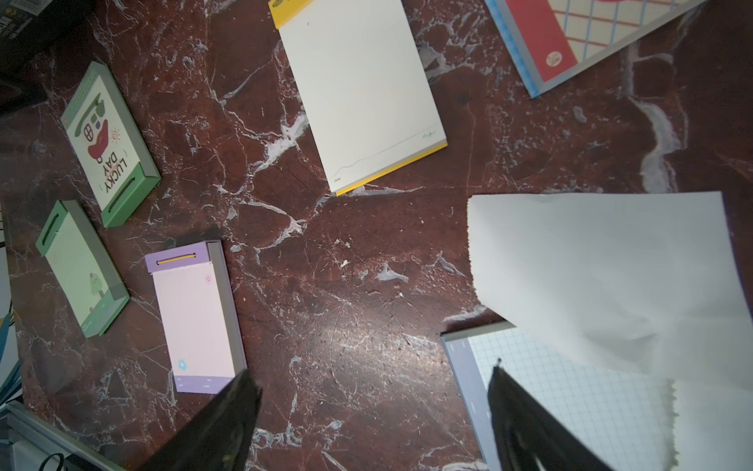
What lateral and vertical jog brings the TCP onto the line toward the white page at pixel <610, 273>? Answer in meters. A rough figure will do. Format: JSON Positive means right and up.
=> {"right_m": 0.14, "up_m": 0.00}
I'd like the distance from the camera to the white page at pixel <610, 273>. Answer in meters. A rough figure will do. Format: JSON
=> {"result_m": 0.15}
